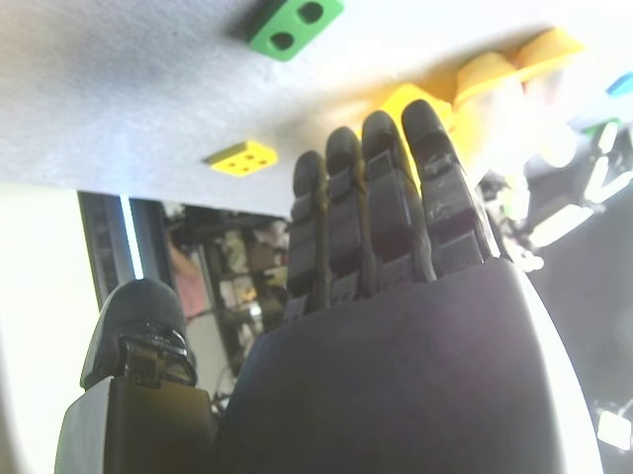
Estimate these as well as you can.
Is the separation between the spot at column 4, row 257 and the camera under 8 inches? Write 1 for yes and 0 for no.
0

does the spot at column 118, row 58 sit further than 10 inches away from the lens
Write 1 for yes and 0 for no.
0

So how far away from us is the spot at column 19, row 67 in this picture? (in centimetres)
~14 centimetres

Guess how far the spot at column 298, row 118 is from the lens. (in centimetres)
~25 centimetres

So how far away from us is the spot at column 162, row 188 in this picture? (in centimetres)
~32 centimetres

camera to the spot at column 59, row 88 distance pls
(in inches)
~6 inches

